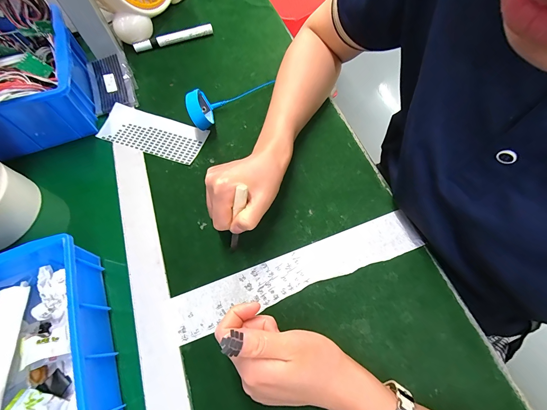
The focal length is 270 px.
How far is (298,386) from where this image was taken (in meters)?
0.205

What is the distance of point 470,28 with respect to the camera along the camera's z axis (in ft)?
0.630

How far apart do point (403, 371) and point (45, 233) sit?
0.536 m

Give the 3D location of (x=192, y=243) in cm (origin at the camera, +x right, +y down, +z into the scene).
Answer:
(-9.9, 4.7, 32.6)

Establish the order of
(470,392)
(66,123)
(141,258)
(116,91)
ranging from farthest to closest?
1. (116,91)
2. (66,123)
3. (141,258)
4. (470,392)

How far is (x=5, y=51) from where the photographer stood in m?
0.368

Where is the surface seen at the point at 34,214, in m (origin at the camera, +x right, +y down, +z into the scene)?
(-0.311, 0.012, 0.348)

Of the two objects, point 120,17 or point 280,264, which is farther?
point 120,17

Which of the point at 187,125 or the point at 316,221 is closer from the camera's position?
the point at 316,221

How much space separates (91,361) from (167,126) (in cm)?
30.6

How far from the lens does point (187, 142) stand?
39.4 cm

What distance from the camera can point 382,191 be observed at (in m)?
0.348

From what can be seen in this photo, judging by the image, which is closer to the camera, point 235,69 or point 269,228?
point 269,228

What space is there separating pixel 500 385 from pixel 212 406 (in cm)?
27.6

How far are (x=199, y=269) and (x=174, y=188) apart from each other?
0.120 metres

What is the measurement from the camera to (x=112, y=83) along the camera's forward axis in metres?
0.437

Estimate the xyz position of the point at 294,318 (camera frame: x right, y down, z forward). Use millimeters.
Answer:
(23, 122, 288)

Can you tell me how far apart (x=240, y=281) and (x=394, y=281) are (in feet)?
0.569

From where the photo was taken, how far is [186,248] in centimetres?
32.3

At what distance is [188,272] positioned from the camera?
310mm

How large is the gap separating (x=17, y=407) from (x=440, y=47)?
46.0 centimetres

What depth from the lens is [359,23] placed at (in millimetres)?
295

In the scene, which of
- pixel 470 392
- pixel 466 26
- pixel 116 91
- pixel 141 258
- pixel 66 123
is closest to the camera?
pixel 466 26
